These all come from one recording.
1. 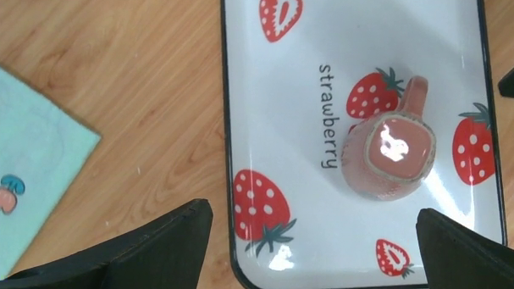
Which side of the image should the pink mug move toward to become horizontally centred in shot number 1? Left
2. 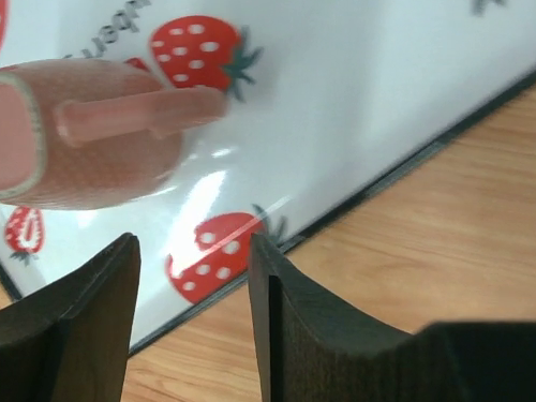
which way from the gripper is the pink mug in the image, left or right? Left
